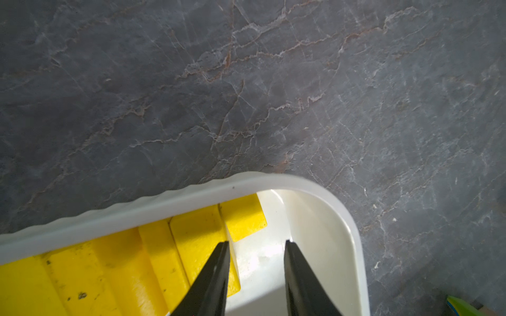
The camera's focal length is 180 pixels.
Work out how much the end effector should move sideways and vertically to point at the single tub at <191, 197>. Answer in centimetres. Left by 2.5 centimetres, up by 4.3 centimetres.
